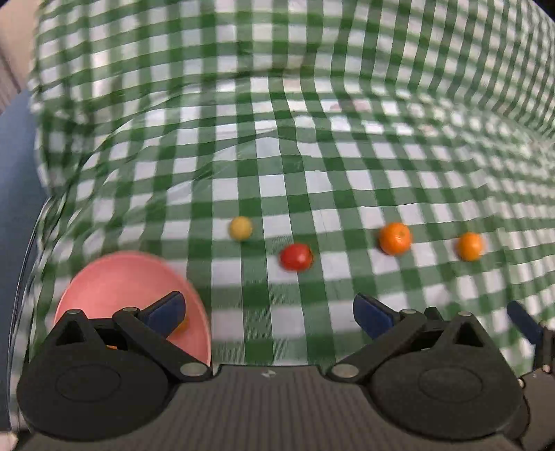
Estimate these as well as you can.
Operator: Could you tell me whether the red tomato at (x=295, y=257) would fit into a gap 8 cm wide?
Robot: Yep
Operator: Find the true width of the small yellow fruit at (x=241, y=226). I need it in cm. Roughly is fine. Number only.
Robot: 3
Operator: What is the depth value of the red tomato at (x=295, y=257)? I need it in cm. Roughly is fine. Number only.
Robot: 27
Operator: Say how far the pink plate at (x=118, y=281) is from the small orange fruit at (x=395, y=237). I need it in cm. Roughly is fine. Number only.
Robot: 33
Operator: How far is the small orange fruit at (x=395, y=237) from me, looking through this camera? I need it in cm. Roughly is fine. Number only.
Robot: 27
